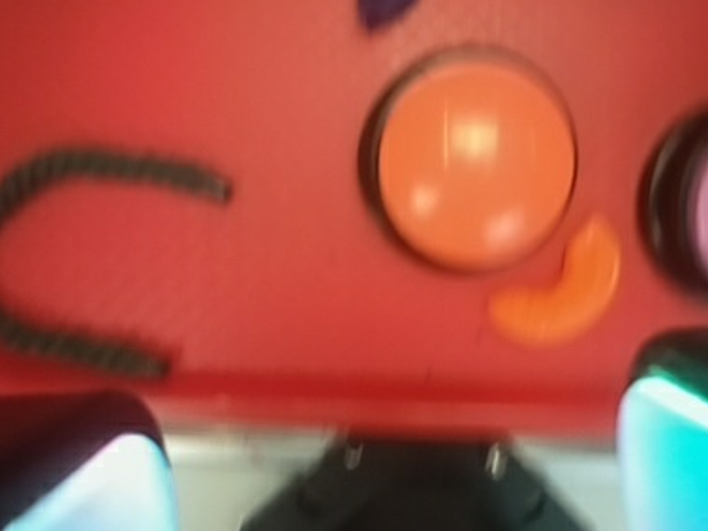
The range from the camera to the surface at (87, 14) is 25.0 centimetres.
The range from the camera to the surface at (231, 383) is 26.8 centimetres.
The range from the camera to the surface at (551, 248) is 25.6 centimetres.
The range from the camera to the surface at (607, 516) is 27.6 centimetres.
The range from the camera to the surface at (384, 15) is 23.4 centimetres.
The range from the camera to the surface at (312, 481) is 26.3 centimetres.
